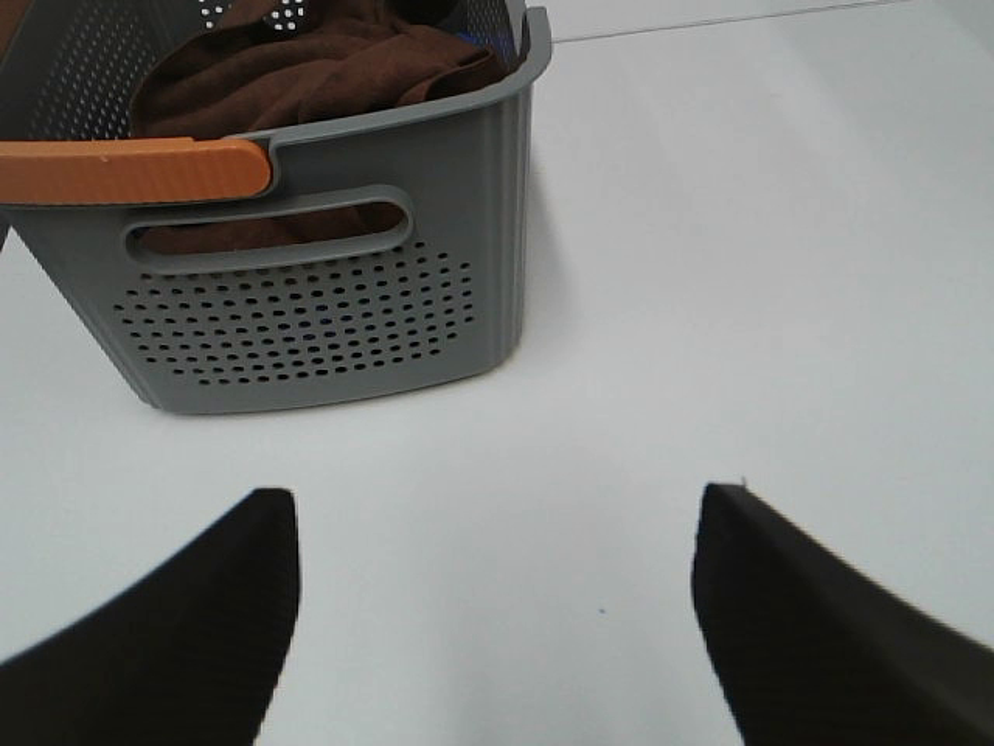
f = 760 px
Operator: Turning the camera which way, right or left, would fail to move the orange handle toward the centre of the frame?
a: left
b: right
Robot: b
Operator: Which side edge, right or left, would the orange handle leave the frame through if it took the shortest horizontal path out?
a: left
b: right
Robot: a
